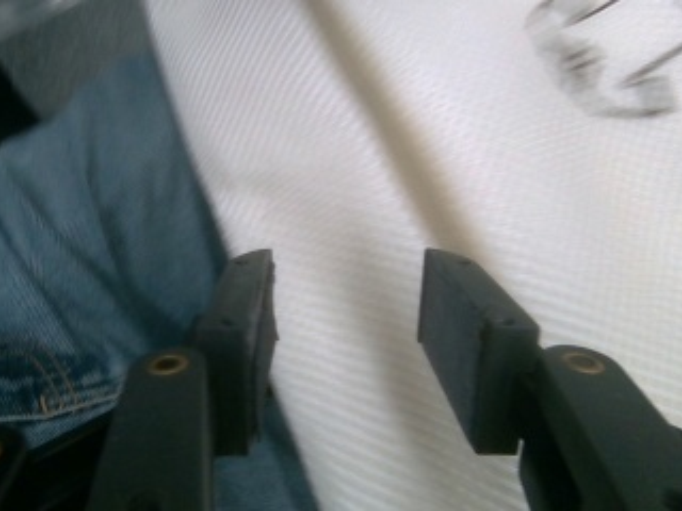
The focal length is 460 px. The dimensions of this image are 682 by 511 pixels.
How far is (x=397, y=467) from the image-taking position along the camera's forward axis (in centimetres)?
15.3

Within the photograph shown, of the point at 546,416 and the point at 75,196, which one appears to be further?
the point at 75,196

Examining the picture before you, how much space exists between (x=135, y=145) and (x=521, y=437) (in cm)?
23.5

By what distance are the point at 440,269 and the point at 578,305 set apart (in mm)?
92

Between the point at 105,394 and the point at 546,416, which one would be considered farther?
the point at 105,394

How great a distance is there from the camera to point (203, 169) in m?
0.190

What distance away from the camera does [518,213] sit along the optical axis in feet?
0.569

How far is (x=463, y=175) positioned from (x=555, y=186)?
1.28 inches

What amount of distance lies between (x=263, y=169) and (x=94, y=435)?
5.35 inches

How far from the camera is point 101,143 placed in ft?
0.793

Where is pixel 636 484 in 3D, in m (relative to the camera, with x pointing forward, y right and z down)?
(0.050, 0.030, 0.024)

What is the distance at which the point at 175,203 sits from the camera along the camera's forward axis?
0.790 ft

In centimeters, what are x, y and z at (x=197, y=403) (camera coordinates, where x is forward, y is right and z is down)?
(5.9, -1.9, 1.9)

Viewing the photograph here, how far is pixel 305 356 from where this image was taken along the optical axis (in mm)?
164

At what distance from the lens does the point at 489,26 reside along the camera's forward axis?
195 mm

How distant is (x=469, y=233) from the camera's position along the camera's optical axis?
6.85 inches

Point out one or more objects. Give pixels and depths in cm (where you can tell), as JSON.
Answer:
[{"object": "blurred dark drawing", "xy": [619, 58], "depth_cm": 18.6}, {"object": "white mesh cloth", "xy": [495, 192]}]

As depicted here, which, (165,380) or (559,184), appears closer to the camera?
(165,380)
